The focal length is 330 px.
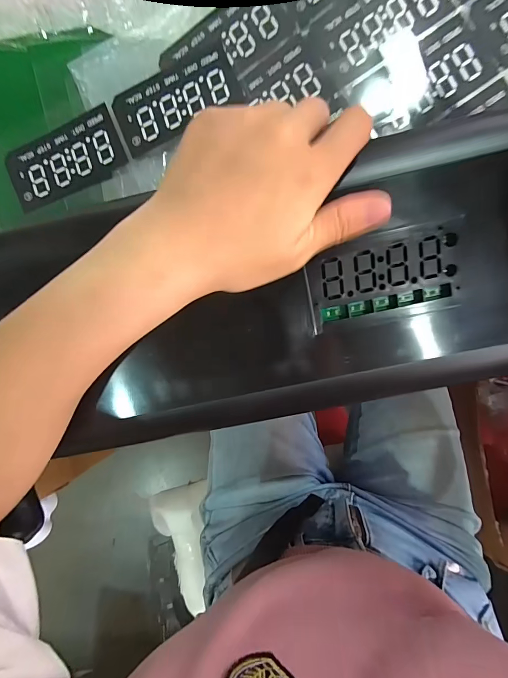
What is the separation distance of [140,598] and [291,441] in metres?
0.937

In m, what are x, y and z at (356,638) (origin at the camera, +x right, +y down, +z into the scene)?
(0.063, 0.183, 0.205)

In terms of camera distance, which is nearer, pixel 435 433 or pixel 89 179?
pixel 89 179

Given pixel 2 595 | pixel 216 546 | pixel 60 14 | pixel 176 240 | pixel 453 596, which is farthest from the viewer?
pixel 216 546

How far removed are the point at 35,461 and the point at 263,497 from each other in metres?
0.306

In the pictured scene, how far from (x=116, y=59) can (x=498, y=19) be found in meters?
0.270

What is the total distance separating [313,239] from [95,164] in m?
0.188

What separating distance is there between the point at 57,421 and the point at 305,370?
0.151 m

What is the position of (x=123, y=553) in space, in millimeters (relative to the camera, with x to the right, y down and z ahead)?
(-402, 662, 1031)

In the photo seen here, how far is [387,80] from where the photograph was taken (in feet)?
0.759

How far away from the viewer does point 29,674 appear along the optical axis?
15.1cm

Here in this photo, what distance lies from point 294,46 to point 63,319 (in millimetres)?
239

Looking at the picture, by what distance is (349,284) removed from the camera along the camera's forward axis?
20.1 cm

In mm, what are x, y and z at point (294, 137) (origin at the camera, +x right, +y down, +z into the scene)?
(20, -100, 166)

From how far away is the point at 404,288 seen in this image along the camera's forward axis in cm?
20.1

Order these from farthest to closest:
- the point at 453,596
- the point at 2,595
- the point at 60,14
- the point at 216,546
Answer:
the point at 216,546, the point at 453,596, the point at 60,14, the point at 2,595

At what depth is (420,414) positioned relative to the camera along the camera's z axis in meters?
0.460

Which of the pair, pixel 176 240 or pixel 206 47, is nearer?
pixel 176 240

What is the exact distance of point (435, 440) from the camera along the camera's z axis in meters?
0.452

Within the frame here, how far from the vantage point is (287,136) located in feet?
0.540

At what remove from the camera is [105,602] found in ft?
3.262

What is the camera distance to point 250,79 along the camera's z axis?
236 mm

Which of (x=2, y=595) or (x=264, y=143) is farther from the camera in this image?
(x=2, y=595)
